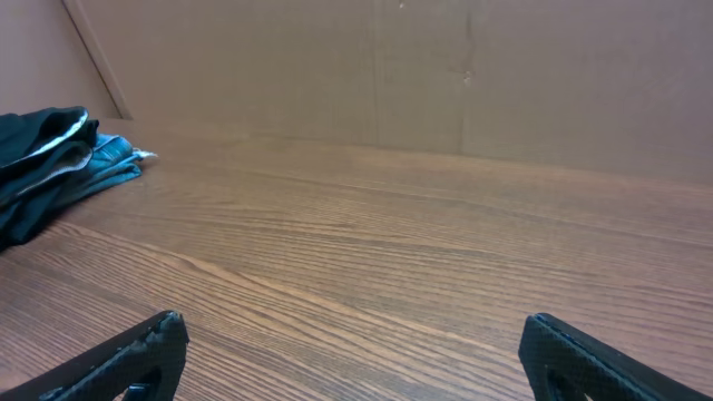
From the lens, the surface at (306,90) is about 67 cm away.
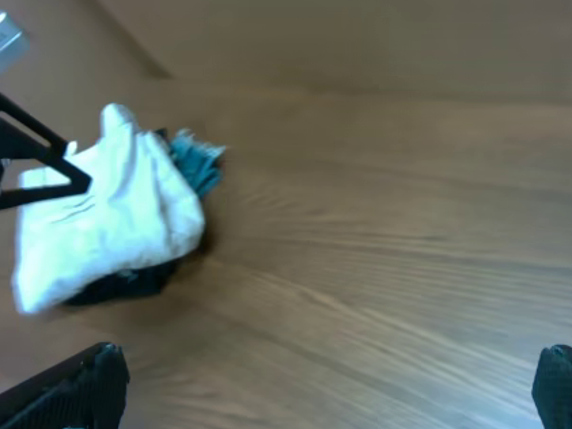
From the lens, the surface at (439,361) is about 47 cm away.
